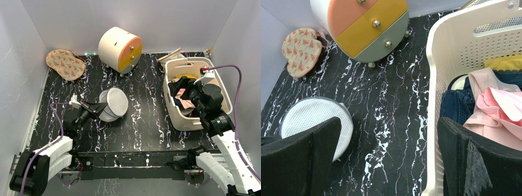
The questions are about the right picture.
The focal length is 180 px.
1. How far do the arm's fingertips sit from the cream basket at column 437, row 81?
about 7.4 inches
